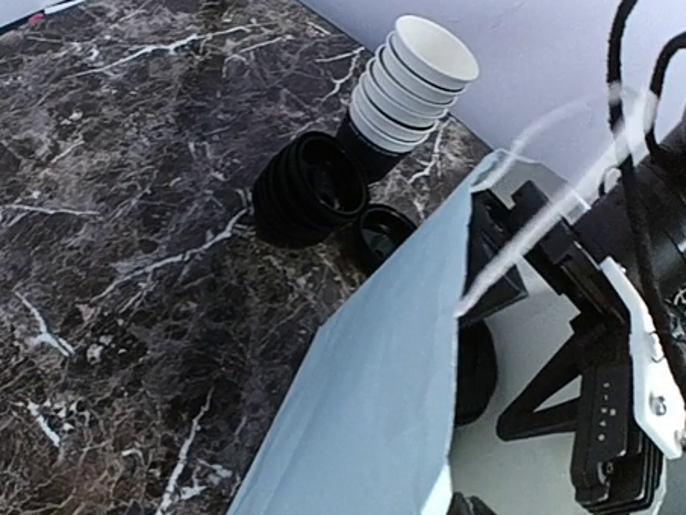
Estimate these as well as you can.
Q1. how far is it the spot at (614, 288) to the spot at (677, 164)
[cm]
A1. 6.0 cm

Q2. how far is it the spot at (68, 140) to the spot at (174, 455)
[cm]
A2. 31.7 cm

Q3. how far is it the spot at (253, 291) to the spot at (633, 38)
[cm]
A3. 63.8 cm

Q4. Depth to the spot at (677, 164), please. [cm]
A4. 18.5 cm

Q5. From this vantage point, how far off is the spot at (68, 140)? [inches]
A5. 17.8 in

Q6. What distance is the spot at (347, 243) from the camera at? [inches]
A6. 21.3 in

